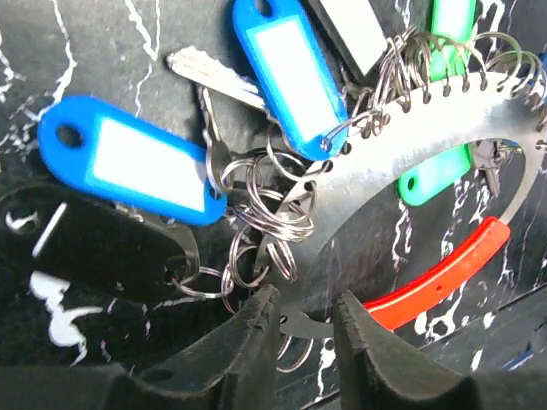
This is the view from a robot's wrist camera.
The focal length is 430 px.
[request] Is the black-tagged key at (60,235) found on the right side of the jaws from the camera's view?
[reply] no
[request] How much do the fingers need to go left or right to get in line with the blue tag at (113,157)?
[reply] 43 mm left
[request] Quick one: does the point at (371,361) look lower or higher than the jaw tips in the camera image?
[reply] lower
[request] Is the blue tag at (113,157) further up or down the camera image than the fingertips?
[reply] up
